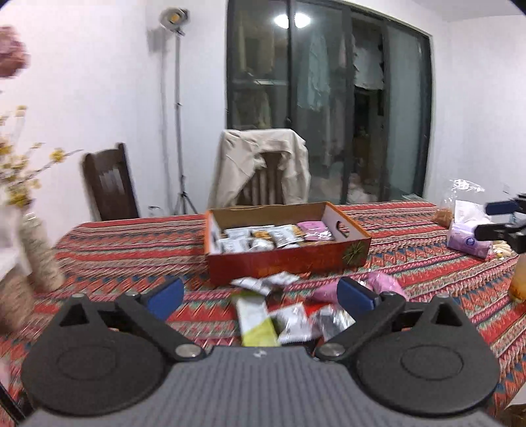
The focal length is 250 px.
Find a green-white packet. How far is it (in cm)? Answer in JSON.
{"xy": [256, 324], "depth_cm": 32.4}
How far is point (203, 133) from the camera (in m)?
1.813
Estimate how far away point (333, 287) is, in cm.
36.7
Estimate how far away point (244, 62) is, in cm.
182.2
